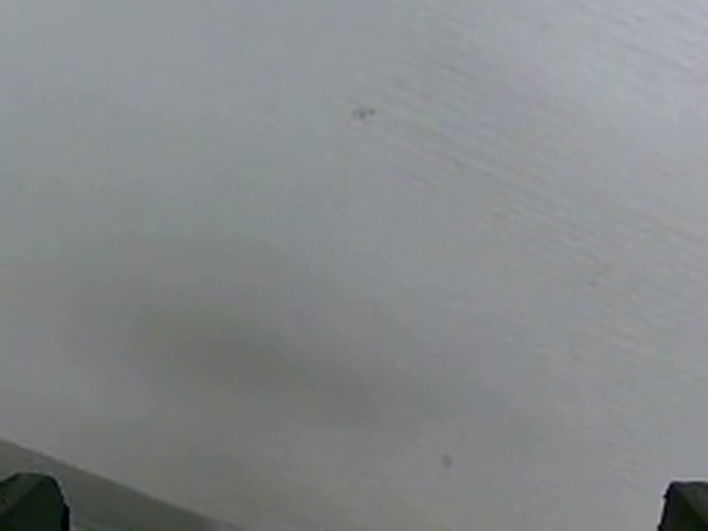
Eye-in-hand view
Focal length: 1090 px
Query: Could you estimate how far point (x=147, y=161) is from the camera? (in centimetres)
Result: 31.1 cm
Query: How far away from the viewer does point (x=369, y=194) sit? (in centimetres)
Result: 30.6 cm
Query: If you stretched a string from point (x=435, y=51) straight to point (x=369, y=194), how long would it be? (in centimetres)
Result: 4.3 cm
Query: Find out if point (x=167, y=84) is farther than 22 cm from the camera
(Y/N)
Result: Y
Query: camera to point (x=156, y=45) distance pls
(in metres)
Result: 0.303 m
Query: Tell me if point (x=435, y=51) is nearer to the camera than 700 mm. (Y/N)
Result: Y
